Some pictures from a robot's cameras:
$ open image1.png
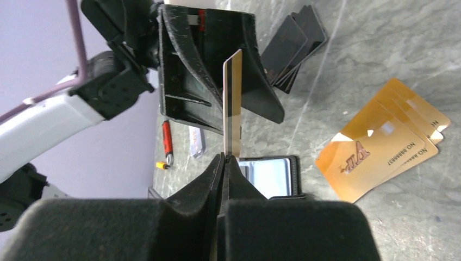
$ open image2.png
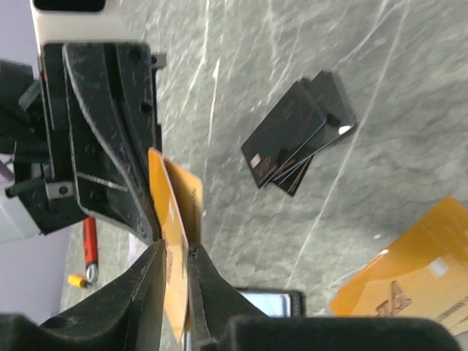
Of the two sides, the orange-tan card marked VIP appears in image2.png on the left.
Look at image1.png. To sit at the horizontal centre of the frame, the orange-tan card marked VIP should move left.
